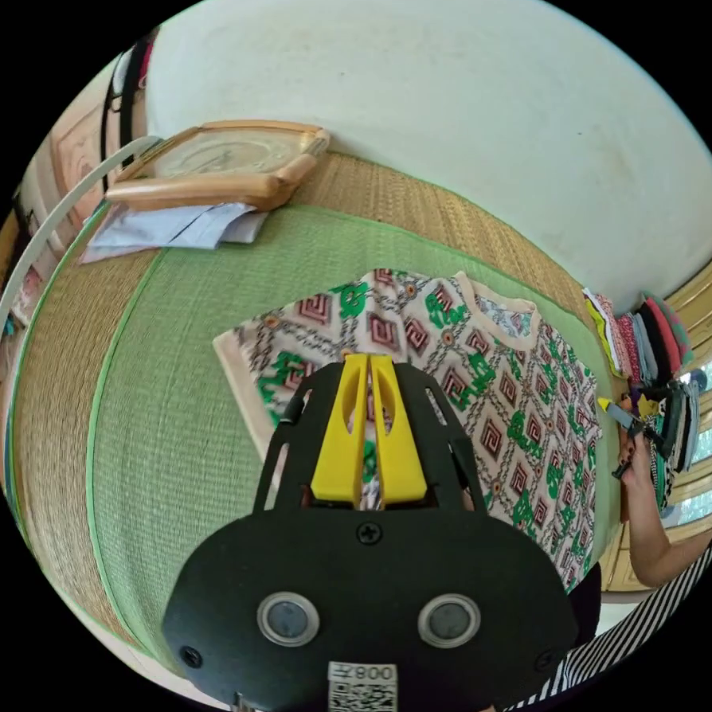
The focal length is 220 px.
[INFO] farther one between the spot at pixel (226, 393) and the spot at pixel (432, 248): spot at pixel (432, 248)
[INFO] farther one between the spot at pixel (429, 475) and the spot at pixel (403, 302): spot at pixel (403, 302)
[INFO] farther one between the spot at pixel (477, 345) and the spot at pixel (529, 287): spot at pixel (529, 287)
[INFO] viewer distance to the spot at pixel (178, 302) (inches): 8
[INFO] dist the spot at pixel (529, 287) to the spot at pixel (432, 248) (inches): 12
